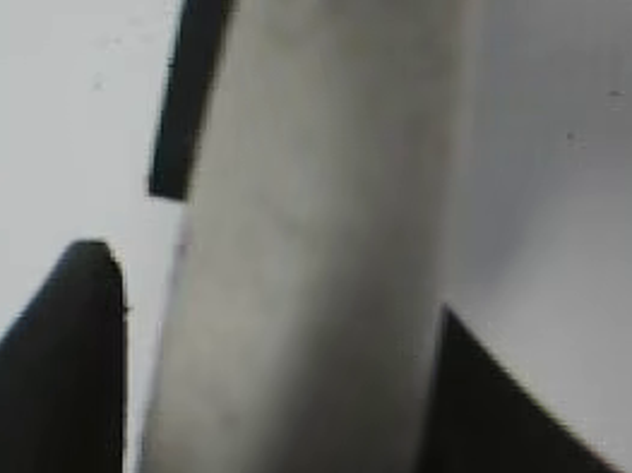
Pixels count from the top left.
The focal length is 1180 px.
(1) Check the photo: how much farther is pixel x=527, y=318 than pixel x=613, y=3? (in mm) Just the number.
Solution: 35
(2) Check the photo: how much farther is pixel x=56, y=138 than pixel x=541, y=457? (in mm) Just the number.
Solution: 144
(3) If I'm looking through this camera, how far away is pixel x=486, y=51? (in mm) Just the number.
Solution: 216
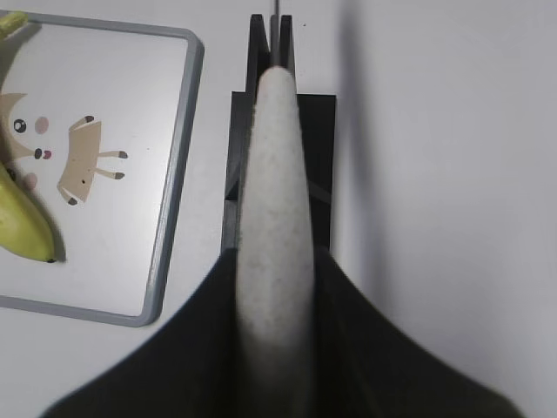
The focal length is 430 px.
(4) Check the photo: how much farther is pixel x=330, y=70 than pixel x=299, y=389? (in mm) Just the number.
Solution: 239
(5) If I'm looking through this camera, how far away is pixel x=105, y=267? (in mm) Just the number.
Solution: 310
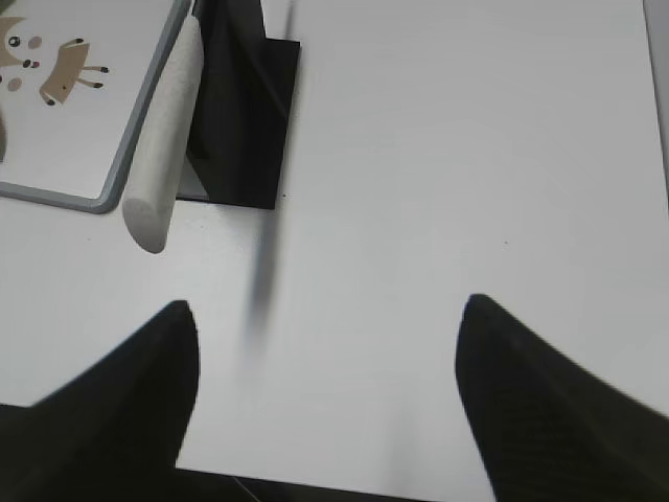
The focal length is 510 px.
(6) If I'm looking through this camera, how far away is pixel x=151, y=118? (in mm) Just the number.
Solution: 252
